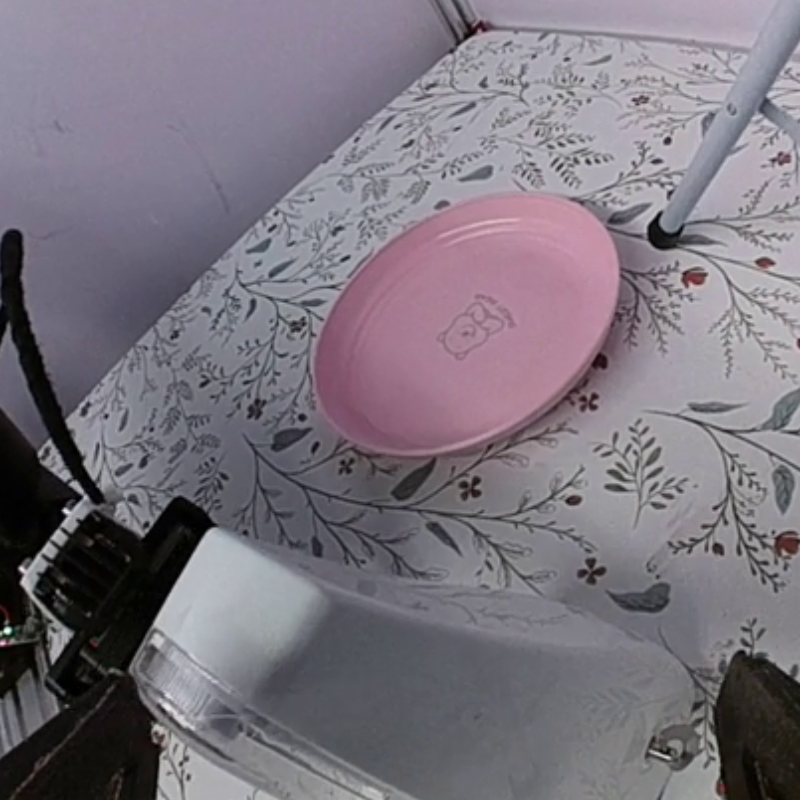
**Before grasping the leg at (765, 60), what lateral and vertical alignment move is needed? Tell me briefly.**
11.5 centimetres to the right and 9.8 centimetres up.

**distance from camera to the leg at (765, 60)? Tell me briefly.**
19.6 centimetres, roughly.

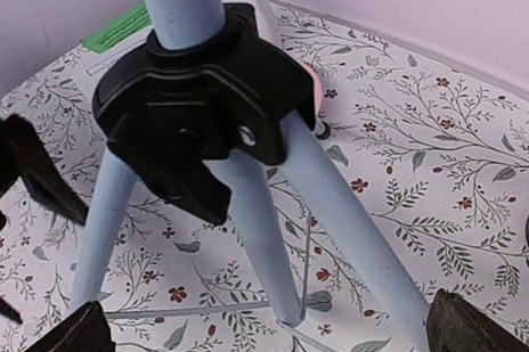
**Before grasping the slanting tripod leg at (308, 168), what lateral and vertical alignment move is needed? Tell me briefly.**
0.9 centimetres to the right and 3.6 centimetres up.

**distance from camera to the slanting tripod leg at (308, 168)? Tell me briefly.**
9.8 centimetres, roughly.

